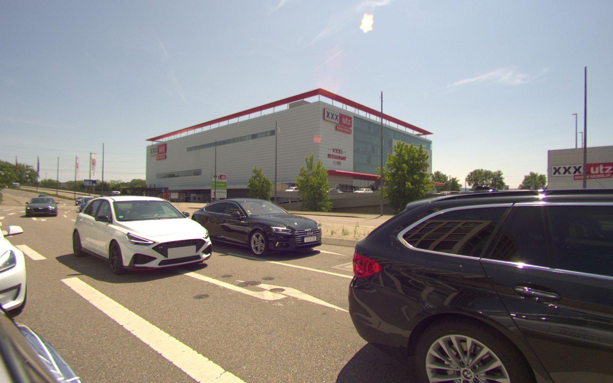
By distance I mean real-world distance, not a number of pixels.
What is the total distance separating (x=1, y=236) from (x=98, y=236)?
209 cm

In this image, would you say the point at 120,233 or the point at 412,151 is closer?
the point at 120,233

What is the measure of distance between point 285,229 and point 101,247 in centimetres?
383

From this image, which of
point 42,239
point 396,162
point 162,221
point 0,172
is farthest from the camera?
point 0,172

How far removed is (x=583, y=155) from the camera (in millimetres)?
28873

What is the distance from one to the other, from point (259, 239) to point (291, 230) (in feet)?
2.62

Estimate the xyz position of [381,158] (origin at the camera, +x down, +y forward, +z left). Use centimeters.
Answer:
(-307, 3067, -710)

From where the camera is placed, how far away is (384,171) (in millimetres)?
35721

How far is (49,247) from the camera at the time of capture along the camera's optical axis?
9.24 meters

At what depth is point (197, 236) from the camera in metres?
6.55

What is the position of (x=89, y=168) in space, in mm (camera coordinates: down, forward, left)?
(-5166, 73564, 50008)

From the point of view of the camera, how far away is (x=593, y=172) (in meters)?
28.3

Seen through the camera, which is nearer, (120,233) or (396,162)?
(120,233)

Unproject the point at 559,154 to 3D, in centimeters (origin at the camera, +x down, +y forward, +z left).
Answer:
(-337, 3010, -2342)

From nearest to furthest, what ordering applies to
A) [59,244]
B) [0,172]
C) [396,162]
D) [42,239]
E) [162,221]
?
1. [162,221]
2. [59,244]
3. [42,239]
4. [396,162]
5. [0,172]

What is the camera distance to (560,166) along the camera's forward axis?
30.1 meters

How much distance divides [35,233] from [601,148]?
39940 millimetres

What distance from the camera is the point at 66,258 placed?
300 inches

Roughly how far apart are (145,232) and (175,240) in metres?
0.57

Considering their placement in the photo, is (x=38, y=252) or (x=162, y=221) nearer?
(x=162, y=221)

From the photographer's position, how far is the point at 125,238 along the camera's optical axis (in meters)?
6.01

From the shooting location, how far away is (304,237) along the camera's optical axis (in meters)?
7.60

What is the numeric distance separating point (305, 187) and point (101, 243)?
36.7 m
